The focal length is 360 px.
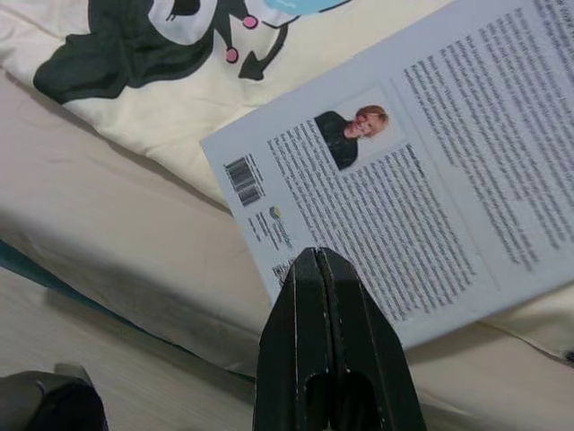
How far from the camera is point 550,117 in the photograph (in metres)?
0.170

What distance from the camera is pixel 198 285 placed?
23.3 centimetres

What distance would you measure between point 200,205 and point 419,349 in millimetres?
156

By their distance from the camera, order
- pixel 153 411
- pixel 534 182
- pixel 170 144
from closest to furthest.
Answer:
1. pixel 534 182
2. pixel 170 144
3. pixel 153 411

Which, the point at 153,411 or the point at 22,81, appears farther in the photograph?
the point at 153,411

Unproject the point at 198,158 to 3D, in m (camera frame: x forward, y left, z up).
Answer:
(0.236, 0.057, 0.036)

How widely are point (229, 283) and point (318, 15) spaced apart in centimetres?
18.4

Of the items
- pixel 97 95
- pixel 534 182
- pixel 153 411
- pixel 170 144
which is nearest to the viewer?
pixel 534 182

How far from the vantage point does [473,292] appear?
176 mm

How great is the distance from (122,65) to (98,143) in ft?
0.198

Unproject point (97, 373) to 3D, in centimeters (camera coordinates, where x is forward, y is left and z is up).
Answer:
(64.3, 32.9, -27.4)

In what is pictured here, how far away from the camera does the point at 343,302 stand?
7.9cm

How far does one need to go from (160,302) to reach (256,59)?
180mm

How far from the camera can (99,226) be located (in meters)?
0.256

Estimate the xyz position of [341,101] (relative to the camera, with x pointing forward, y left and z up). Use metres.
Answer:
(0.186, -0.027, 0.057)

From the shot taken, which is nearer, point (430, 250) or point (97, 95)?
point (430, 250)

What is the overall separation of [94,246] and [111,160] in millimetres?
63

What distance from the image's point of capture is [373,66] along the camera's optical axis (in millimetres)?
183

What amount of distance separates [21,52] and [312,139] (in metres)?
0.253

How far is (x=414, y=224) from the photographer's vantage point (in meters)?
0.180

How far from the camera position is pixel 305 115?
189 millimetres

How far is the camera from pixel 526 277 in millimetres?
173

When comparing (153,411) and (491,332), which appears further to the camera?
(153,411)
